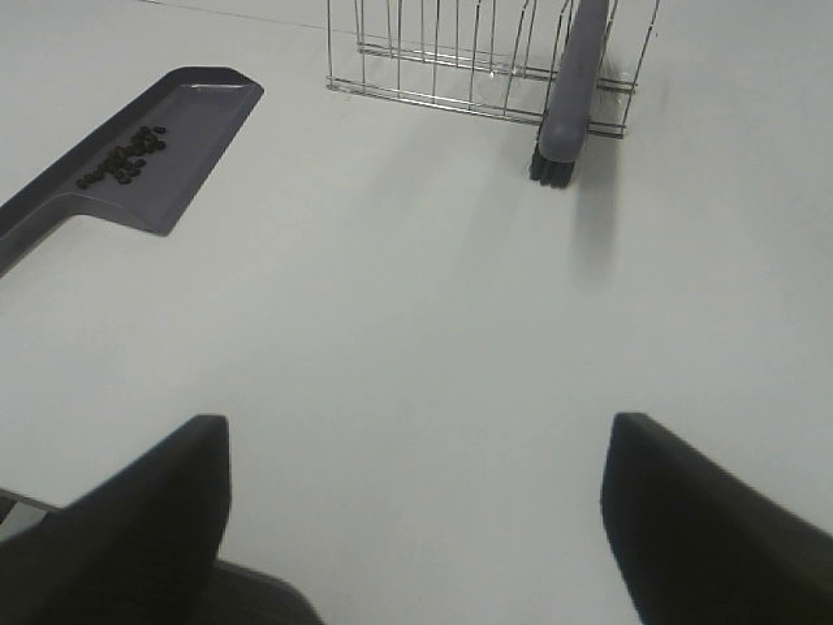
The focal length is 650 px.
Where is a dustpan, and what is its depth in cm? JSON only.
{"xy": [145, 149], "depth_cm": 57.8}
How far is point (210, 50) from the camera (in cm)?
70.0
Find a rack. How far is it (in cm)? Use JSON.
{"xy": [456, 59], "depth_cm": 70.1}
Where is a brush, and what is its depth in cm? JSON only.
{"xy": [573, 85], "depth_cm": 47.0}
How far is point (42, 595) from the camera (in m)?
0.064
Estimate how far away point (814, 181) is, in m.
0.570
